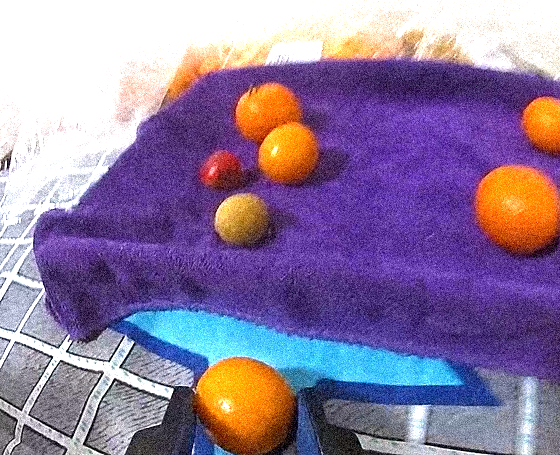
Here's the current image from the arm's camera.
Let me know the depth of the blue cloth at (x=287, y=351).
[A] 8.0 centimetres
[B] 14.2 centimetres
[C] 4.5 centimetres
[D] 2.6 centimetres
B
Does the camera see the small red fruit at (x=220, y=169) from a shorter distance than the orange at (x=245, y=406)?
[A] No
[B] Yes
A
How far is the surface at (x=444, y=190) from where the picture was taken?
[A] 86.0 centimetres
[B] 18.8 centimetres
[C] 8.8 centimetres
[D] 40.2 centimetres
B
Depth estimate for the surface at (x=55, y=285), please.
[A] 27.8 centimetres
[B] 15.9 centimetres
B
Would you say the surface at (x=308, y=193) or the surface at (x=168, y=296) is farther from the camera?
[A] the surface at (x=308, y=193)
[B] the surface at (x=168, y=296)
A
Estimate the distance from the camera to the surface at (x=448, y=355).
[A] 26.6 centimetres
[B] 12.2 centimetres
B
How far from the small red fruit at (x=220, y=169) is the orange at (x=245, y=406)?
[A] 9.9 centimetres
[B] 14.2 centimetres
B
